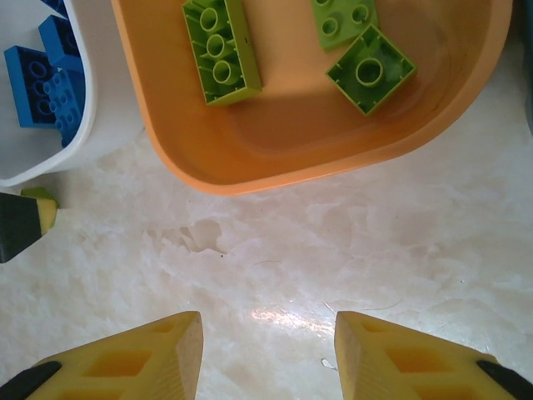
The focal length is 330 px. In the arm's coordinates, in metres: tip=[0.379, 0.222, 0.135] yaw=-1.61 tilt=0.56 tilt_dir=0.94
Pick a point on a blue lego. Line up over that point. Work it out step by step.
Blue lego: at (30, 70)
Spot straight below the gripper: (359, 234)
Error right in the picture ≈ -0.271 m
Error up in the picture ≈ 0.119 m
Picture right, in the arm's axes = (cos(yaw), sin(yaw)) = (cos(-1.61), sin(-1.61)) = (-0.039, -0.999)
Picture up, in the arm's axes = (-sin(yaw), cos(yaw)) = (0.999, -0.039)
Move = error right × picture right + error up × picture up = -0.271 × (-0.039, -0.999) + 0.119 × (0.999, -0.039) = (0.129, 0.266) m
Goal = tip + move = (0.379, 0.222) + (0.129, 0.266) = (0.508, 0.488) m
Length of the move = √(0.129² + 0.266²) = 0.296 m
Lined up to begin with (within 0.02 m)? 0.296 ≥ 0.02, so no
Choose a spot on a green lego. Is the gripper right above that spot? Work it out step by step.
Green lego: at (341, 20)
Spot straight below the gripper: (359, 234)
Error right in the picture ≈ -0.010 m
Error up in the picture ≈ 0.119 m
Picture right, in the arm's axes = (cos(yaw), sin(yaw)) = (cos(-1.61), sin(-1.61)) = (-0.039, -0.999)
Picture up, in the arm's axes = (-sin(yaw), cos(yaw)) = (0.999, -0.039)
Move = error right × picture right + error up × picture up = -0.010 × (-0.039, -0.999) + 0.119 × (0.999, -0.039) = (0.119, 0.005) m
Goal = tip + move = (0.379, 0.222) + (0.119, 0.005) = (0.498, 0.227) m
Length of the move = √(0.119² + 0.005²) = 0.119 m
Lined up (within 0.02 m)? 0.119 ≥ 0.02, so no
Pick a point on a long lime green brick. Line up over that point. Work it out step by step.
Long lime green brick: at (217, 27)
Spot straight below the gripper: (359, 234)
Error right in the picture ≈ -0.082 m
Error up in the picture ≈ 0.124 m
Picture right, in the arm's axes = (cos(yaw), sin(yaw)) = (cos(-1.61), sin(-1.61)) = (-0.039, -0.999)
Picture up, in the arm's axes = (-sin(yaw), cos(yaw)) = (0.999, -0.039)
Move = error right × picture right + error up × picture up = -0.082 × (-0.039, -0.999) + 0.124 × (0.999, -0.039) = (0.127, 0.077) m
Goal = tip + move = (0.379, 0.222) + (0.127, 0.077) = (0.506, 0.299) m
Length of the move = √(0.127² + 0.077²) = 0.149 m
Lined up to begin with (within 0.02 m)? 0.149 ≥ 0.02, so no
